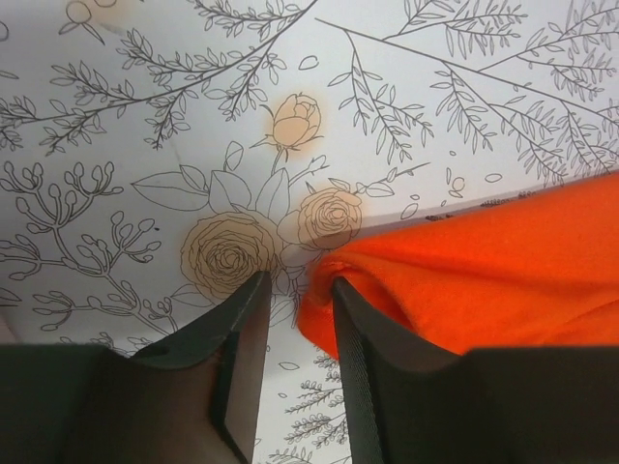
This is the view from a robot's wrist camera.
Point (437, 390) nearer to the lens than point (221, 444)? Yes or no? Yes
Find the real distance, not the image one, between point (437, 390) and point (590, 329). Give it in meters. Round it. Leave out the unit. 0.20
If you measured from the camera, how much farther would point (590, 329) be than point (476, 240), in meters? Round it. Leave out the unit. 0.04
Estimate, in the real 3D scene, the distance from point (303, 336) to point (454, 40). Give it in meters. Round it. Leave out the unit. 0.13
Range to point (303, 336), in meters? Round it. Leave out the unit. 0.17
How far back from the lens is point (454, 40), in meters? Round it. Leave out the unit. 0.13
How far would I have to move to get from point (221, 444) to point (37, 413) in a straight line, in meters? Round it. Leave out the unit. 0.05
